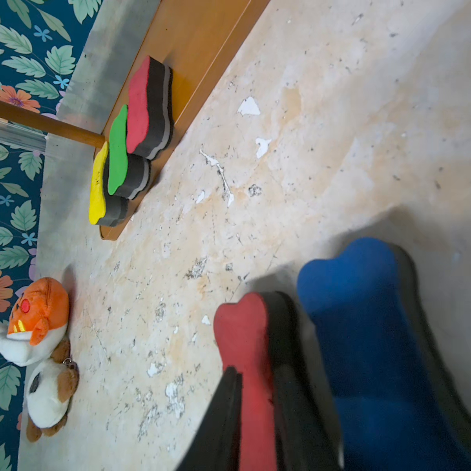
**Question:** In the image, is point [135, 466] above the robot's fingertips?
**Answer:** no

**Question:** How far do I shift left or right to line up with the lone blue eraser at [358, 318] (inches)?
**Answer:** right 1.2

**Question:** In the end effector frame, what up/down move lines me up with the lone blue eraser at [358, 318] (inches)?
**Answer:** up 1.3

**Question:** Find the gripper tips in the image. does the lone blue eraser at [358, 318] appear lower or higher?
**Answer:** higher

